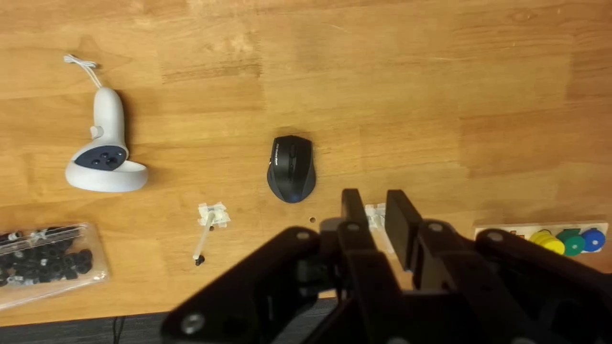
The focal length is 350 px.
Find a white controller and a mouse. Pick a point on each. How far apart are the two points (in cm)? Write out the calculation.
White controller: at (107, 139), depth ≈ 45.7 cm
Mouse: at (291, 169), depth ≈ 48.4 cm
Offset in the image plane ≈ 24.1 cm
Depth offset = 48.4 − 45.7 = 2.7 cm
Straight-line distance = √(offset in the image plane² + depth offset²) = √(24.1² + 2.7²) = 24.3 cm
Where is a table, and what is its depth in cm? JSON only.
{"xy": [406, 86], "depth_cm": 48.3}
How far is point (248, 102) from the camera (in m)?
0.484
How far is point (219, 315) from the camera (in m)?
0.085
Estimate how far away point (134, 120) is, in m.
0.487
